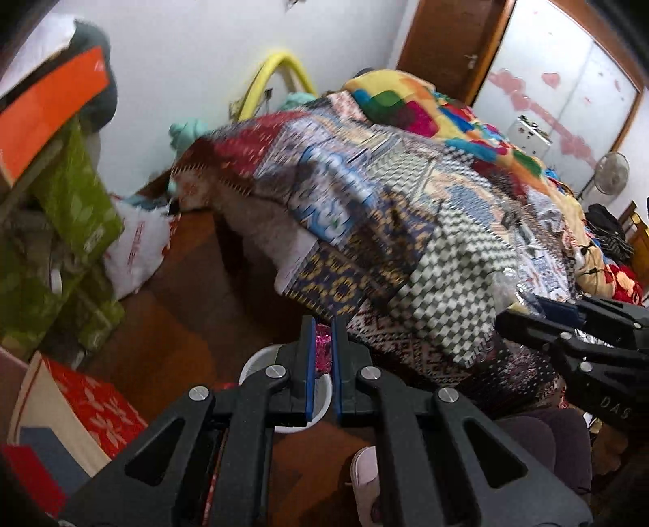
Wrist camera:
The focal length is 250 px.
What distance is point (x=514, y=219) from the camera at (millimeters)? Approximately 451 mm
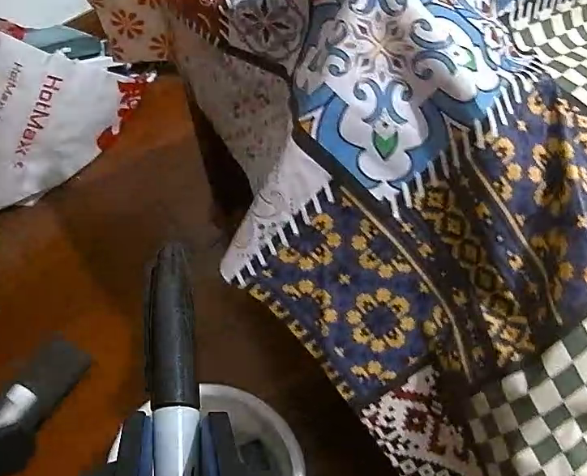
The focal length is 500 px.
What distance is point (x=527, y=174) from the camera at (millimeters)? Approximately 249 mm
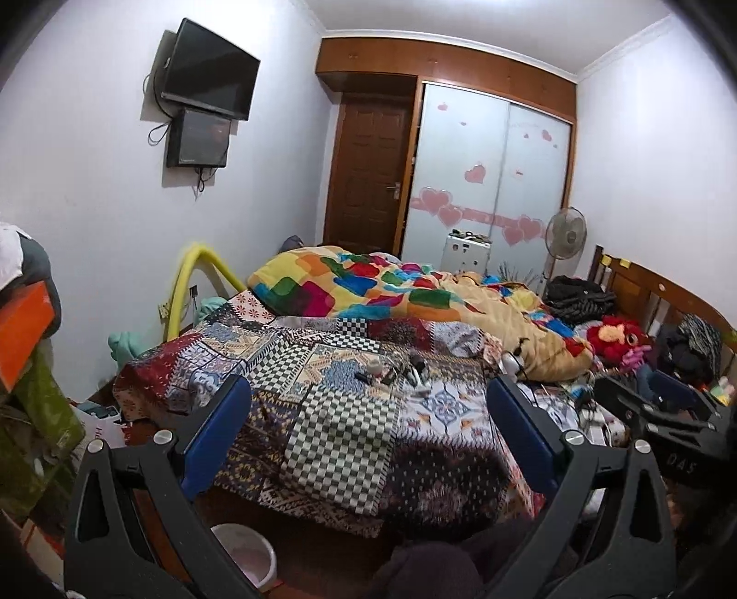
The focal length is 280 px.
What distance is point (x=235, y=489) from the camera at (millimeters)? Approximately 429 mm
